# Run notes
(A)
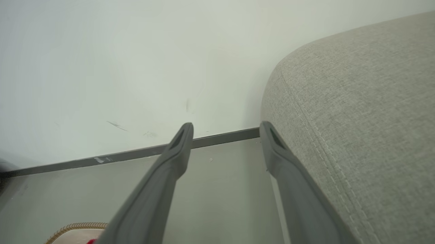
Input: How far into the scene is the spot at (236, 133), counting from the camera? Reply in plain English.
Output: That's 20.2 inches.
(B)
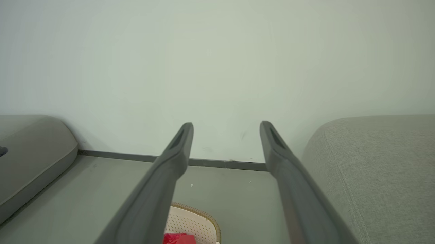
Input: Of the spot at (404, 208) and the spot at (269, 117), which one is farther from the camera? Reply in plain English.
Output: I'd go with the spot at (269, 117).
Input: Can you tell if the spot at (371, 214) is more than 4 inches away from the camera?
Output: Yep
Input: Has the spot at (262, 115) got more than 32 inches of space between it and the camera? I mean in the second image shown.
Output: Nope
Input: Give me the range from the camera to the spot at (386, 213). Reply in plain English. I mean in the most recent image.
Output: Close to 8.6 inches.
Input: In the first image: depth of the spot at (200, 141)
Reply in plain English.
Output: That's 20.6 inches.
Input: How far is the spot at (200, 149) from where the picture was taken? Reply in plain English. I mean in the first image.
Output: Close to 21.1 inches.
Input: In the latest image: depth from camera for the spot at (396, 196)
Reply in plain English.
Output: 9.0 inches or so.
